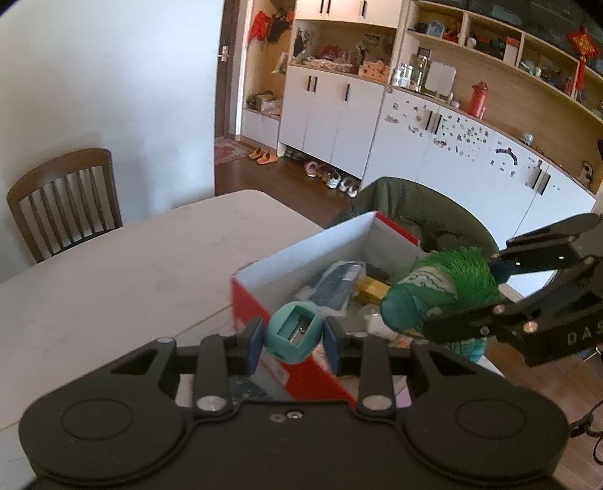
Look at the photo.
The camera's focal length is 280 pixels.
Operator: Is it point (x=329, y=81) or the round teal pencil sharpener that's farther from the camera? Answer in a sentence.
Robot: I'd go with point (x=329, y=81).
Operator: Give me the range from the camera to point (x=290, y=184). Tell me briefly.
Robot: 235.4 cm or so.
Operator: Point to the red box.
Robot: (x=302, y=373)
